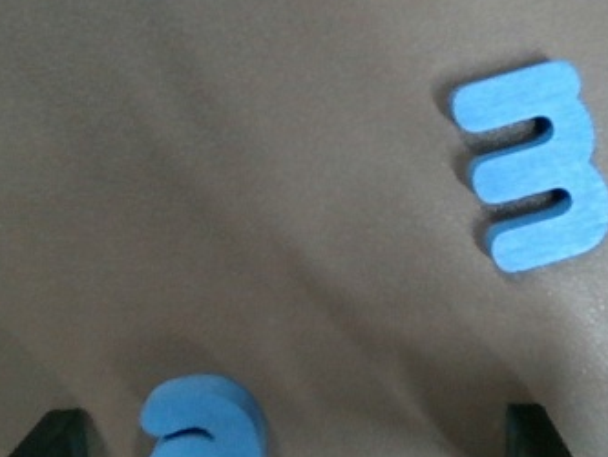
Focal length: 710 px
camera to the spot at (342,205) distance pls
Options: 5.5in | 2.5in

5.5in

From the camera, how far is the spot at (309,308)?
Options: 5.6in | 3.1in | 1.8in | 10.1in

5.6in

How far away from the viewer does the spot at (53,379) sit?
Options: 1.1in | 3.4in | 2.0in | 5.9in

5.9in

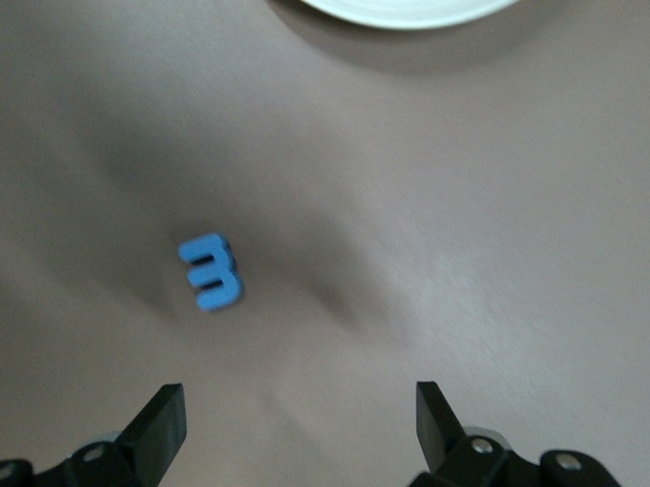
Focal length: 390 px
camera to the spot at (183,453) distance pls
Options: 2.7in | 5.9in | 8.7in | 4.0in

8.7in

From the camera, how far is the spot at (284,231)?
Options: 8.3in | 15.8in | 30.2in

8.3in

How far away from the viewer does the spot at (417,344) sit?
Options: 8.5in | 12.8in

8.5in

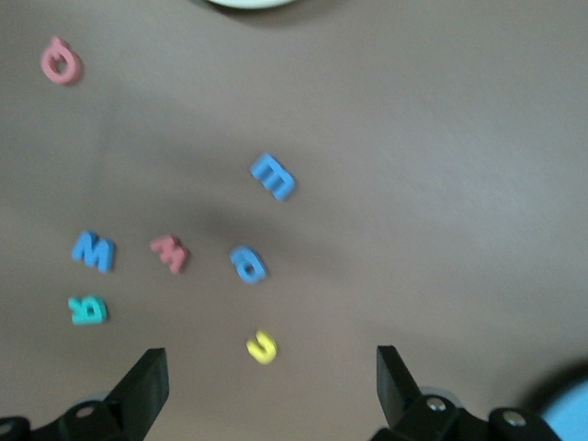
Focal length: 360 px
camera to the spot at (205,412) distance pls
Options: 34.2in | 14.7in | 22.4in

14.7in

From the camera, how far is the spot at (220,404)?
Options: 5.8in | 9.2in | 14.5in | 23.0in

14.5in

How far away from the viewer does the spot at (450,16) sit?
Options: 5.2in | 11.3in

11.3in

